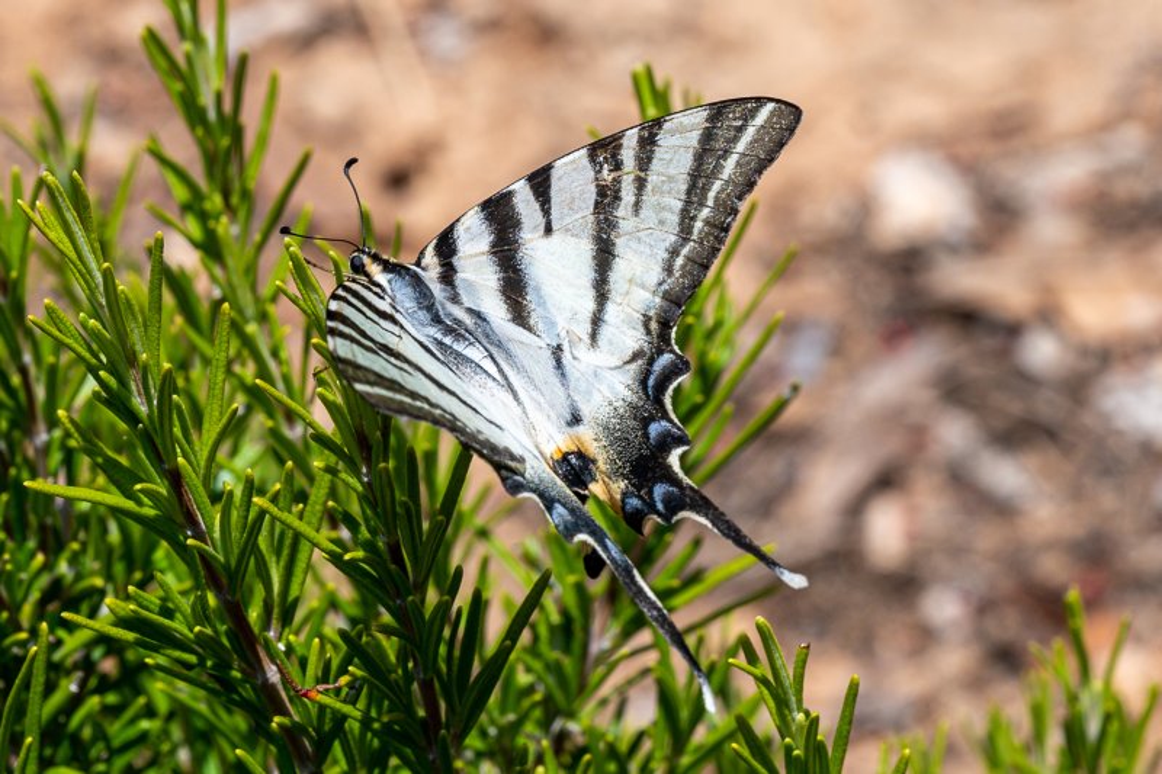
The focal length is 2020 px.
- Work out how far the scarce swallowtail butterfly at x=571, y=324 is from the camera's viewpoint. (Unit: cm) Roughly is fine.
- 17 cm
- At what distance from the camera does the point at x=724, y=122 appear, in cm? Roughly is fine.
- 16 cm
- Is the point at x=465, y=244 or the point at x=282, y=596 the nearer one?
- the point at x=282, y=596
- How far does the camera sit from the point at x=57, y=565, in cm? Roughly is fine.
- 15 cm
